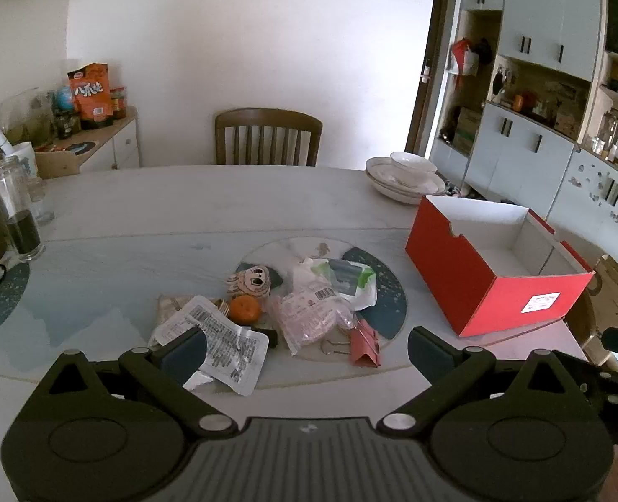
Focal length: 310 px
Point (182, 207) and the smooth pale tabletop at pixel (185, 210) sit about 1.6 centimeters from each other.
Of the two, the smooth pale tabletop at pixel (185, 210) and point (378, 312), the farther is the smooth pale tabletop at pixel (185, 210).
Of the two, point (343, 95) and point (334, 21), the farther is point (343, 95).
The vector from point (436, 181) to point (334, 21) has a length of 89.5 centimeters.
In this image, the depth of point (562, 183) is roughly 157.9 centimeters.
